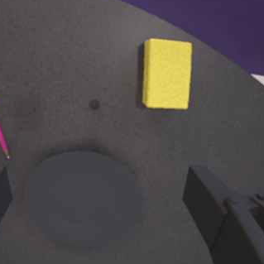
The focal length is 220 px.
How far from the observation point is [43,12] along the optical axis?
247mm

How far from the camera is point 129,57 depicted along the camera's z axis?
286 mm

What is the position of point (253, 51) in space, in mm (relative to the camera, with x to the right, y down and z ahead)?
(573, -361, 854)

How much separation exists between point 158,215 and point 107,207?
0.324 ft

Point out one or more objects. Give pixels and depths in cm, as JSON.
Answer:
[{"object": "nut", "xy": [97, 107], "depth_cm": 29.5}, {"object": "sponge", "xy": [166, 74], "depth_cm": 26.4}]

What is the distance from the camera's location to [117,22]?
26.8cm

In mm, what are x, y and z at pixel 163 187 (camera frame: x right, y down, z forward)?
(55, 93, 360)

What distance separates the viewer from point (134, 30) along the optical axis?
0.275 m

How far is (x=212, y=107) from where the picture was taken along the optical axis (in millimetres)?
327

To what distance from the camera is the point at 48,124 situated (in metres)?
0.298

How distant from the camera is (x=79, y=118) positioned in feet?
0.992

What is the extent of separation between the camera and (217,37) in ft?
3.051
